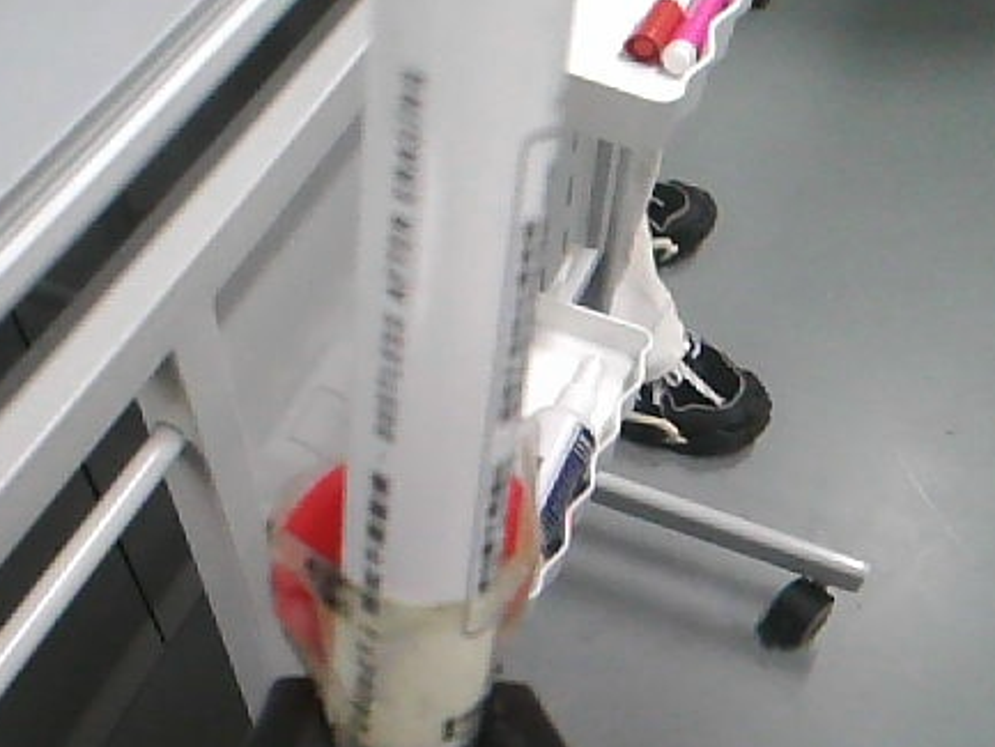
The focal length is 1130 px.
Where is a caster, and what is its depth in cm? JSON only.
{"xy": [800, 610], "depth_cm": 103.9}
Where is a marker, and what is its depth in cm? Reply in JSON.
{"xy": [658, 28], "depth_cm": 48.4}
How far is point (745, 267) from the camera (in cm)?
138.2
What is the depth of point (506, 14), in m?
0.068
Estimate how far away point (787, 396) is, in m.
1.259
